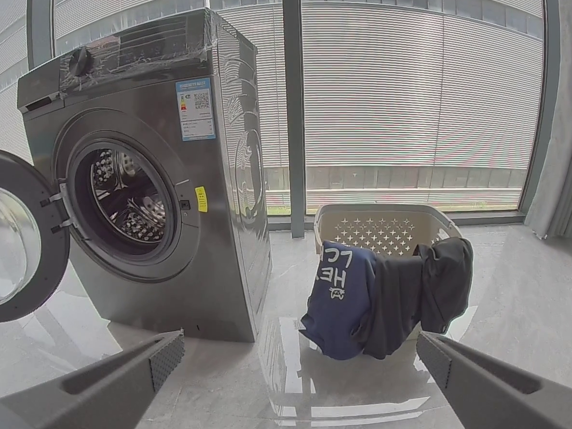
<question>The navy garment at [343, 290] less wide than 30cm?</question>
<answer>yep</answer>
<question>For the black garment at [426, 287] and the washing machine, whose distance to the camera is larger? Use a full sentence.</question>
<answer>Ranking the black garment at [426, 287] and the washing machine by depth, the farther comes out as the black garment.</answer>
